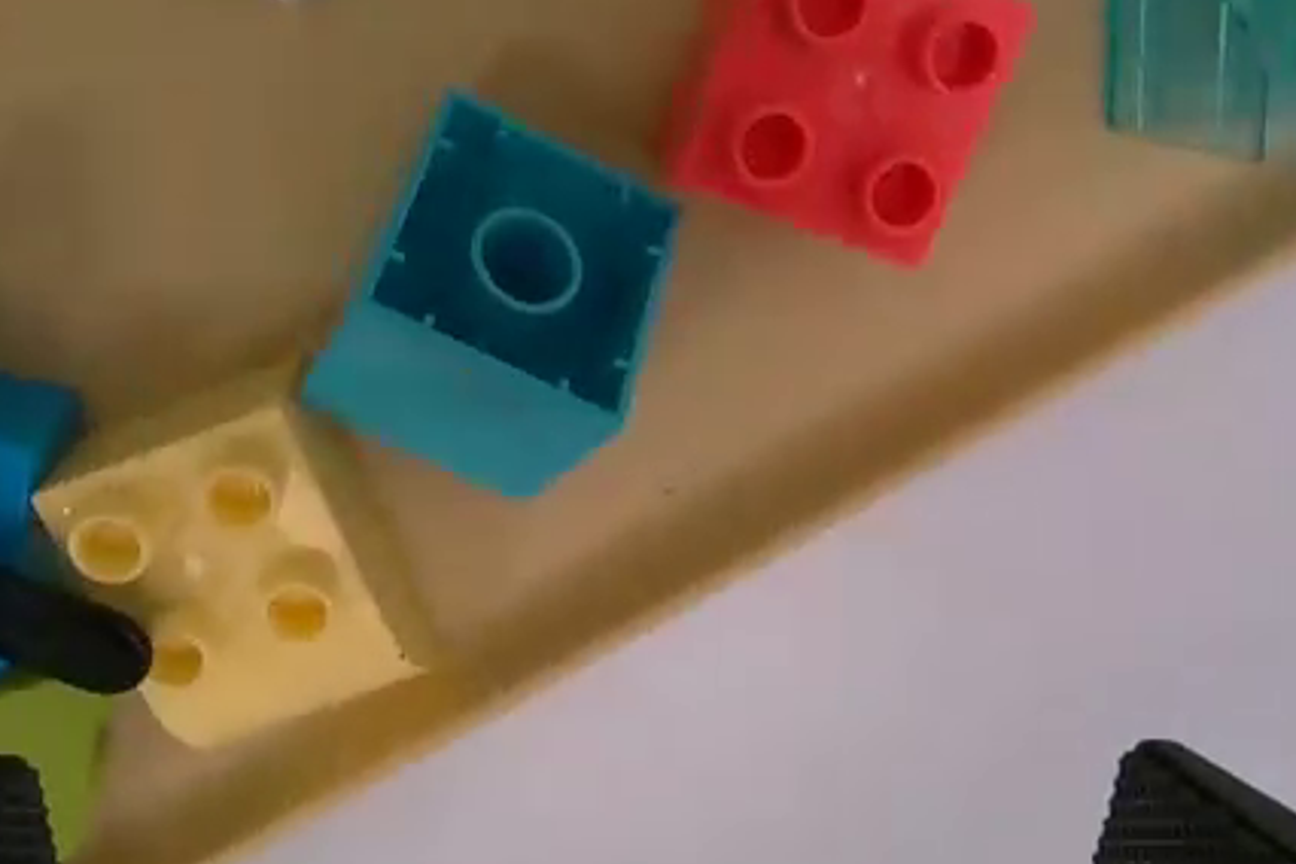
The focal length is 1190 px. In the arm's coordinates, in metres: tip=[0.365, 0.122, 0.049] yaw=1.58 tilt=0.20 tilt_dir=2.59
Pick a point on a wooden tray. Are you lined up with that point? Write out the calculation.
Wooden tray: pixel (795, 506)
Going straight down, the gripper lands at: (525, 487)
Gap right in the image ≈ 0.037 m
Gap up in the image ≈ -0.003 m
Image right, in the arm's axes = (cos(yaw), sin(yaw)) = (cos(1.58), sin(1.58)) = (-0.009, 1.000)
Image up, in the arm's axes = (-sin(yaw), cos(yaw)) = (-1.000, -0.009)
Move = gap right × image right + gap up × image up = 0.037 × (-0.009, 1.000) + (-0.003) × (-1.000, -0.009) = (0.003, 0.037) m
Goal = tip + move = (0.365, 0.122) + (0.003, 0.037) = (0.368, 0.159) m
Distance to move = √(0.003² + 0.037²) = 0.037 m
Lined up (within 0.02 m)? 0.037 ≥ 0.02, so no
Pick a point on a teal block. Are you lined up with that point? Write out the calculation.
Teal block: pixel (497, 330)
Going straight down, the gripper lands at: (525, 487)
Gap right in the image ≈ -0.005 m
Gap up in the image ≈ 0.028 m
Image right, in the arm's axes = (cos(yaw), sin(yaw)) = (cos(1.58), sin(1.58)) = (-0.009, 1.000)
Image up, in the arm's axes = (-sin(yaw), cos(yaw)) = (-1.000, -0.009)
Move = gap right × image right + gap up × image up = -0.005 × (-0.009, 1.000) + 0.028 × (-1.000, -0.009) = (-0.028, -0.005) m
Goal = tip + move = (0.365, 0.122) + (-0.028, -0.005) = (0.337, 0.117) m
Distance to move = √((-0.028)² + (-0.005)²) = 0.028 m
Lined up (within 0.02 m)? 0.028 ≥ 0.02, so no
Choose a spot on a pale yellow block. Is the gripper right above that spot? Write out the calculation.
Pale yellow block: pixel (238, 567)
Going straight down, the gripper lands at: (525, 487)
Gap right in the image ≈ -0.036 m
Gap up in the image ≈ -0.001 m
Image right, in the arm's axes = (cos(yaw), sin(yaw)) = (cos(1.58), sin(1.58)) = (-0.009, 1.000)
Image up, in the arm's axes = (-sin(yaw), cos(yaw)) = (-1.000, -0.009)
Move = gap right × image right + gap up × image up = -0.036 × (-0.009, 1.000) + (-0.001) × (-1.000, -0.009) = (0.001, -0.036) m
Goal = tip + move = (0.365, 0.122) + (0.001, -0.036) = (0.366, 0.086) m
Distance to move = √(0.001² + (-0.036)²) = 0.036 m
Lined up (within 0.02 m)? 0.036 ≥ 0.02, so no
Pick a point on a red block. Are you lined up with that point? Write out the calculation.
Red block: pixel (847, 86)
Going straight down, the gripper lands at: (525, 487)
Gap right in the image ≈ 0.036 m
Gap up in the image ≈ 0.055 m
Image right, in the arm's axes = (cos(yaw), sin(yaw)) = (cos(1.58), sin(1.58)) = (-0.009, 1.000)
Image up, in the arm's axes = (-sin(yaw), cos(yaw)) = (-1.000, -0.009)
Move = gap right × image right + gap up × image up = 0.036 × (-0.009, 1.000) + 0.055 × (-1.000, -0.009) = (-0.055, 0.036) m
Goal = tip + move = (0.365, 0.122) + (-0.055, 0.036) = (0.310, 0.158) m
Distance to move = √((-0.055)² + 0.036²) = 0.066 m
Lined up (within 0.02 m)? 0.066 ≥ 0.02, so no
